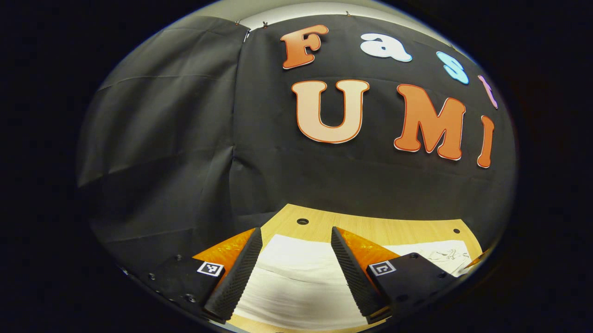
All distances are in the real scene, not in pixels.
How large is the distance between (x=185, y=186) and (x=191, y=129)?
0.28 m

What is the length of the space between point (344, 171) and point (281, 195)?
1.198 ft

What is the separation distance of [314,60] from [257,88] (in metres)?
0.33

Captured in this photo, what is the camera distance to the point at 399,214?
56.3 centimetres

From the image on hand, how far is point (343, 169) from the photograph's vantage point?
623 mm

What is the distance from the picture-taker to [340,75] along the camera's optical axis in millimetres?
487

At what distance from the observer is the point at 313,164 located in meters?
0.68

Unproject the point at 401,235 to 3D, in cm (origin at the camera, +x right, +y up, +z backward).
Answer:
(39.1, -27.7, -39.5)

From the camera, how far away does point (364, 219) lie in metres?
0.59

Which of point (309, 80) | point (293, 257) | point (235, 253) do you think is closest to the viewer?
point (235, 253)

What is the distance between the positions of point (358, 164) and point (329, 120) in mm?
245

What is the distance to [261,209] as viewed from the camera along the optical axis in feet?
2.48

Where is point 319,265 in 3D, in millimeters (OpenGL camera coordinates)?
(70, -327, -357)

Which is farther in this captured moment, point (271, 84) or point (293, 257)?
point (271, 84)

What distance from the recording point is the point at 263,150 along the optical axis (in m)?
0.73

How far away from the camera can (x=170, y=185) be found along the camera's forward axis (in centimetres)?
44.5

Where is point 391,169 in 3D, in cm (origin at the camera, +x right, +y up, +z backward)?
(40.0, 0.2, -53.6)

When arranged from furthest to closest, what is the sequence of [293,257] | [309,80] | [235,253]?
1. [309,80]
2. [293,257]
3. [235,253]

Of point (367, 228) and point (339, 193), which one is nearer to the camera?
point (367, 228)

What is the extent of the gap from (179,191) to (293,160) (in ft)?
1.84

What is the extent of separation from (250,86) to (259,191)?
24.77 inches

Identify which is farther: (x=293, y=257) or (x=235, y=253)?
(x=293, y=257)

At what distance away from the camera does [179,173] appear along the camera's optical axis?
48.1 centimetres
